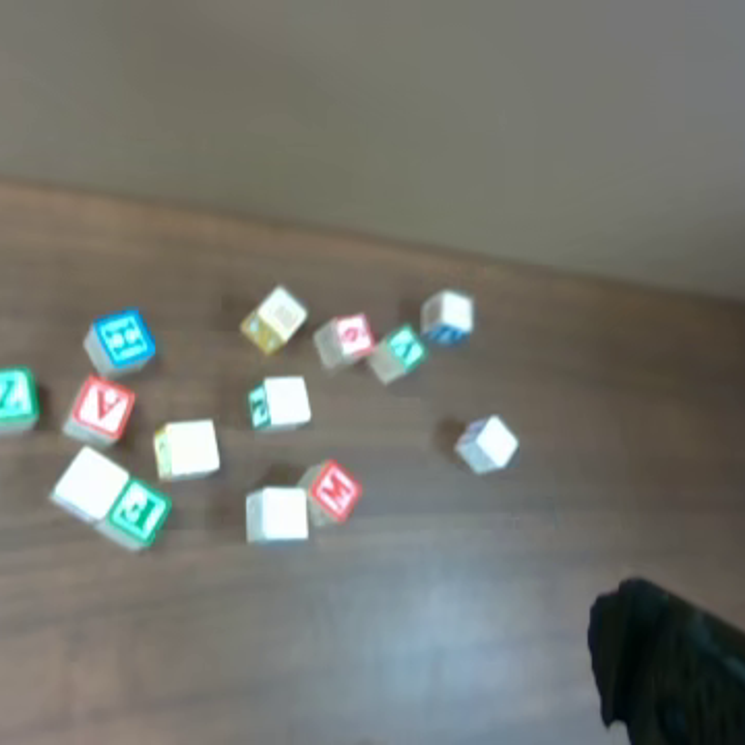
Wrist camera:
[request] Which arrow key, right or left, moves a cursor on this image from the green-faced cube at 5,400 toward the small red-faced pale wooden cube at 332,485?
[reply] right
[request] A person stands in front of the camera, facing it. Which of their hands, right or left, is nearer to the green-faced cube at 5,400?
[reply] right
